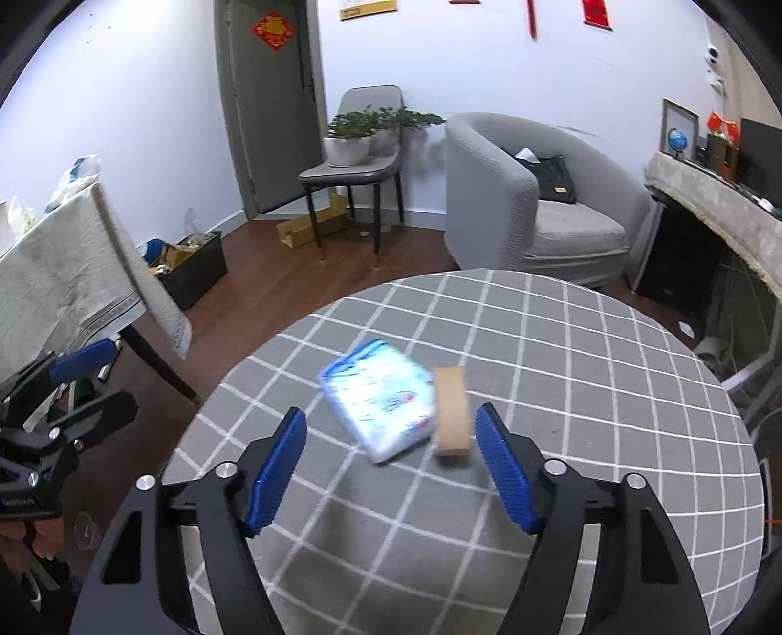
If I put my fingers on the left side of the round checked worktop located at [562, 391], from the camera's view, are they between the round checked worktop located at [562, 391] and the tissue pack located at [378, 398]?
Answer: yes
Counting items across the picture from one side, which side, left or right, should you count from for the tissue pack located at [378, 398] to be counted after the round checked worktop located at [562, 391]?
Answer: right
